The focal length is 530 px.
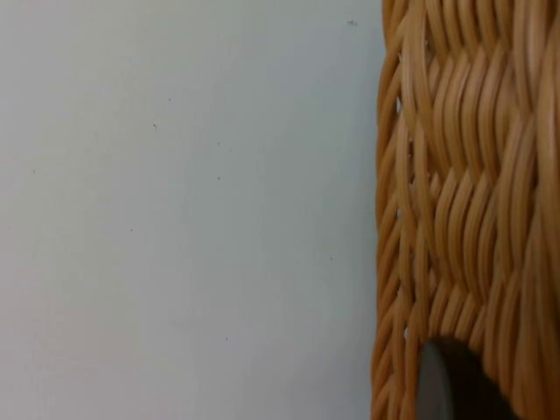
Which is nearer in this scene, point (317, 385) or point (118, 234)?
point (118, 234)

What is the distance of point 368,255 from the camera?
0.299 metres

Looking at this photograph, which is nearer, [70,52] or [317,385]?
[70,52]

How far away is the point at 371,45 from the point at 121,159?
0.153m

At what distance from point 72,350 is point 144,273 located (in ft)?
0.136

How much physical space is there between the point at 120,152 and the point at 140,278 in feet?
0.179

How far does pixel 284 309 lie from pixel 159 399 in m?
0.073

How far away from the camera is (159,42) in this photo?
0.234m

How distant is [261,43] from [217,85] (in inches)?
1.28

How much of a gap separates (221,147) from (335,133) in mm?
67

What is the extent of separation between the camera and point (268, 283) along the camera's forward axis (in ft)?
0.872

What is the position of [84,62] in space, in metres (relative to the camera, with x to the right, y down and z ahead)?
(-0.080, -0.063, 0.218)

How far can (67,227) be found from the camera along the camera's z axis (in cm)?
21.7

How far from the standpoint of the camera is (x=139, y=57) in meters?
0.230

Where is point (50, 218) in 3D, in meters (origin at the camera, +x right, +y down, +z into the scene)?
(-0.092, -0.001, 0.213)

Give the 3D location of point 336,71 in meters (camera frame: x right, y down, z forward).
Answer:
(0.028, -0.078, 0.284)

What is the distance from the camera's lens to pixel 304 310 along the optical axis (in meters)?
0.278

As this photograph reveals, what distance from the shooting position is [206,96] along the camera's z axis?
0.246 m

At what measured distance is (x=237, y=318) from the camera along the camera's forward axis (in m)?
0.258

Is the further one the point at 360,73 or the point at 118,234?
the point at 360,73

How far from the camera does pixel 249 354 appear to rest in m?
0.262
